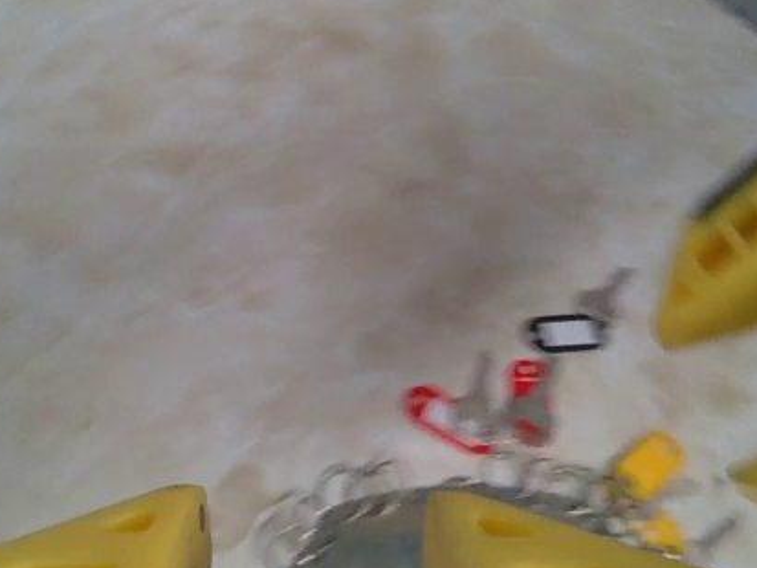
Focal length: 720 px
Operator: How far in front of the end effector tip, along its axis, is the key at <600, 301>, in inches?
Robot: roughly 12 in
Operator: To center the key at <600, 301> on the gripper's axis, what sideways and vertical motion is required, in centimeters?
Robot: right: 17 cm / down: 13 cm
